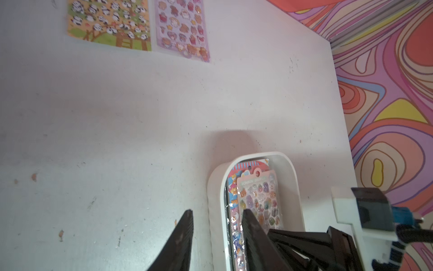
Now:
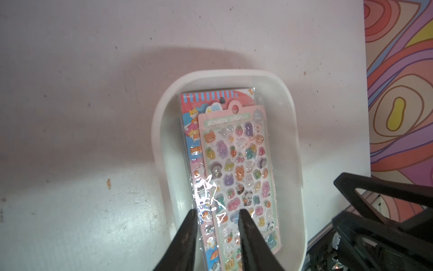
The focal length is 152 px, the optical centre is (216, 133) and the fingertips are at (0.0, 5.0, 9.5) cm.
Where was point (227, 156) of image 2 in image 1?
[252, 206]
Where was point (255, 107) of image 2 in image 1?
[269, 171]
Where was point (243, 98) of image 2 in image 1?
[262, 166]
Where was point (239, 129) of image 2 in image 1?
[260, 187]
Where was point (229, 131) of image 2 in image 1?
[254, 189]
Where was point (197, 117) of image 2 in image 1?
[236, 179]
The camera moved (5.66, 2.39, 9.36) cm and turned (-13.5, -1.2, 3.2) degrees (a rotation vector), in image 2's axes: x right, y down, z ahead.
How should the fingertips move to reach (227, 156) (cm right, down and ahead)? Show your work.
In image 1: (252, 206)
Lens distortion: small
Corrected for the turn = (252, 206) rotated by (13.5, 1.2, -3.2) degrees = (255, 164)
Disparity in x = 255 - 227 = 28 px
Pixels from centre = 255 - 216 = 39 px
Depth = (focal length × move right - pixels from centre × move ahead) / disparity = (152 × 5.66 - 39 × 9.36) / 28 = (860.32 - 365.04) / 28 = 495.28 / 28 = 17.7 cm
Right of the camera ≈ 1.2 cm
Down from the camera ≈ 2.5 cm
From the fingertips = (right, down, depth) - fingertips = (1.2, 2.5, 17.7) - (0.0, 5.0, 9.5) = (1.2, -2.5, 8.2) cm
Between the fingers? no
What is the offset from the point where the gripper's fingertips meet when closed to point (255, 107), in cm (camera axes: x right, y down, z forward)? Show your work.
In image 1: (269, 171)
Lens distortion: small, but non-square pixels can throw off triangulation
Depth by eye ≈ 19.1 cm
Right of the camera ≈ 4.9 cm
Down from the camera ≈ -3.1 cm
From the fingertips = (right, down, depth) - fingertips = (4.9, -3.1, 19.1) - (0.0, 5.0, 9.5) = (4.9, -8.1, 9.6) cm
Between the fingers? no
